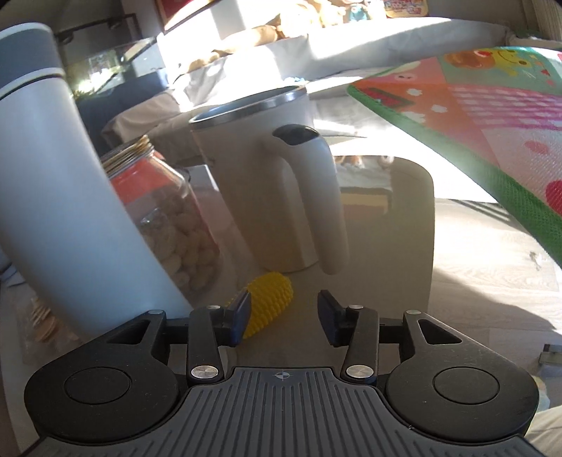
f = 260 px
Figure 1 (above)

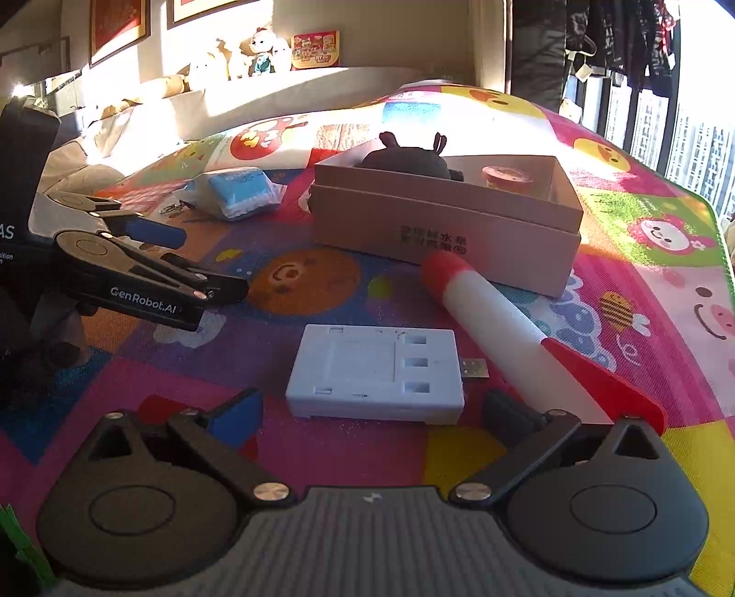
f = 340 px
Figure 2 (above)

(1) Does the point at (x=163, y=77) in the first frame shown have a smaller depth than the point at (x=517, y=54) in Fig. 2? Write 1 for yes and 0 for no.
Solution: 0
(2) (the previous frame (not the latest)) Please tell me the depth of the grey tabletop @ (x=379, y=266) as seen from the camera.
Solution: ~0.210m
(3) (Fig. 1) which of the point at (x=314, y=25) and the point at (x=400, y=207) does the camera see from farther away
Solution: The point at (x=314, y=25)
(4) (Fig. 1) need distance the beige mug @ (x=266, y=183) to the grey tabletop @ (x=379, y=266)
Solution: ~0.118m
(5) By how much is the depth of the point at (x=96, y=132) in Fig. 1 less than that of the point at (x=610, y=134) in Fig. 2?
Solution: 1.282m
